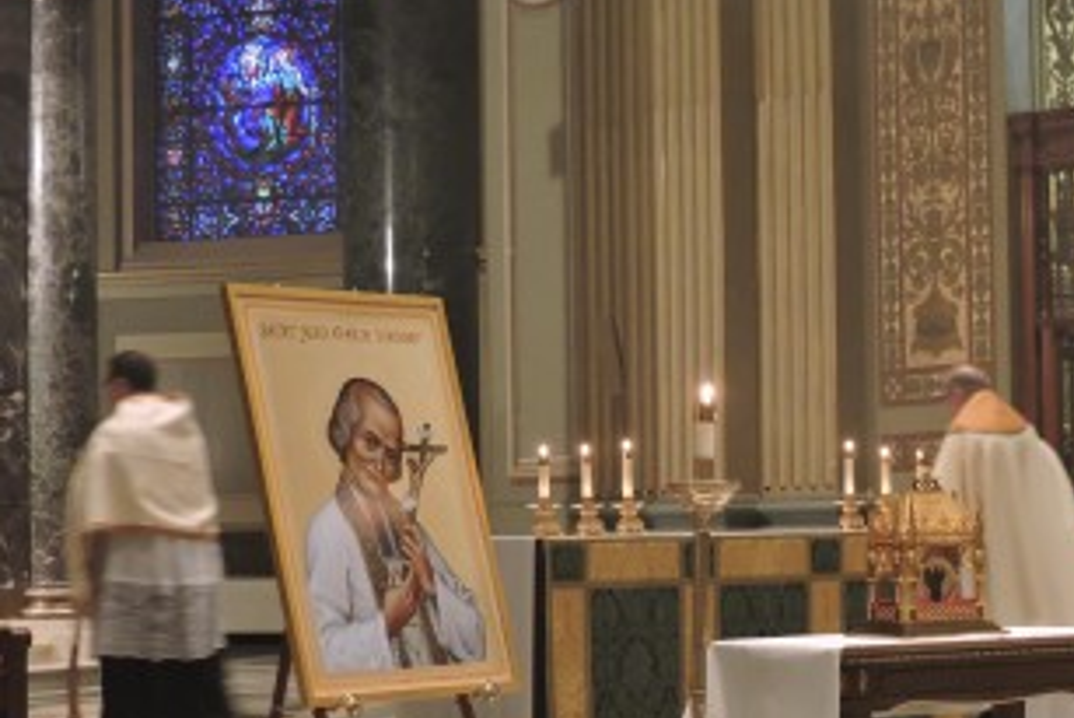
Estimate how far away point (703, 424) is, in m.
5.850
